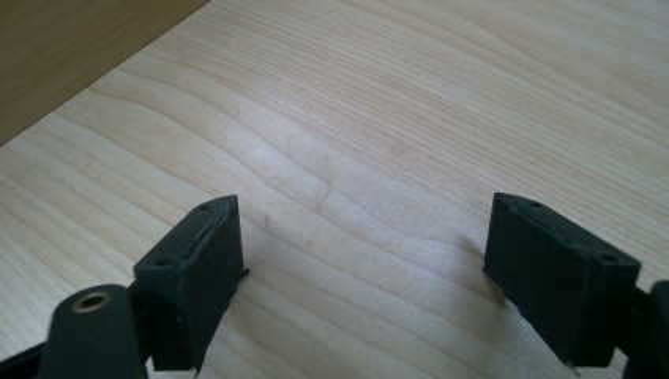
Input: Find the depth of the spot at <81, 273>. [inches] No need to be exact.
Output: 4 inches.
Input: Please give distance of the spot at <587, 266> from the spot at <594, 76>. [inches] No need to be exact.
Output: 5 inches.
Input: From the camera, how far is the spot at <587, 266>, in inches? No need to be exact.
Output: 2 inches.
Input: depth of the spot at <388, 269>
[inches] No need to be exact.
Output: 4 inches.
